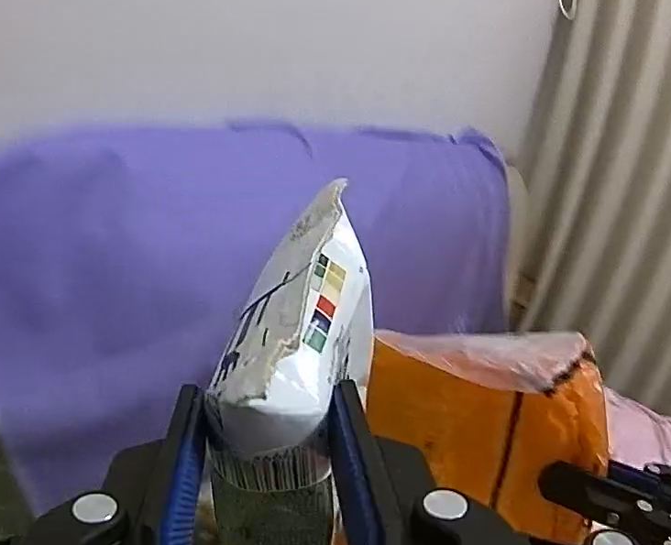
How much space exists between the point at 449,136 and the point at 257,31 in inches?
27.78

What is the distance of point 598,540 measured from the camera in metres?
0.07

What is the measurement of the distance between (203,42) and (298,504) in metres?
0.40

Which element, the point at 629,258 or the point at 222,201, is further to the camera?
the point at 629,258

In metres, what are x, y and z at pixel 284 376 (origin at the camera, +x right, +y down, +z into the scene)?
(-0.010, 0.021, 0.110)

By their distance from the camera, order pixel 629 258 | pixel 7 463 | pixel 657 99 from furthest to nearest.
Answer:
pixel 629 258 > pixel 657 99 > pixel 7 463

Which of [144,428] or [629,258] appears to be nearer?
[144,428]

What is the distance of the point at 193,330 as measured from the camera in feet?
1.18

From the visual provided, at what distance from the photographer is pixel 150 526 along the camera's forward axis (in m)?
0.07

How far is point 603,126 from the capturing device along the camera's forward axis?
1.76 metres

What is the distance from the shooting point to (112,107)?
373 mm

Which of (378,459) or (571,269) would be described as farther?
(571,269)

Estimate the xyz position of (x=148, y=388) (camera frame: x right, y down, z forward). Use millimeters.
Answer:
(-117, 74, 335)

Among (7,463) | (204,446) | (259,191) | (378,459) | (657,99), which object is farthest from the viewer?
(657,99)

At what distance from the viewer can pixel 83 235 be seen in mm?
319

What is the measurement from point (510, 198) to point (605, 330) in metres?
0.97

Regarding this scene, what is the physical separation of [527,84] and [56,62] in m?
1.76

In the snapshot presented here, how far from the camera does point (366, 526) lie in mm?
75

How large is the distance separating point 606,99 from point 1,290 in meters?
1.93

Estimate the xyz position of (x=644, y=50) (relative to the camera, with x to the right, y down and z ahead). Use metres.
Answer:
(1.074, -0.736, 1.597)

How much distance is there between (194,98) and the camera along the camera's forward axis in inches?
17.58

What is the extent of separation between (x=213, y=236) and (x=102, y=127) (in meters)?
0.11

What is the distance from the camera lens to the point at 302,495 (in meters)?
0.12
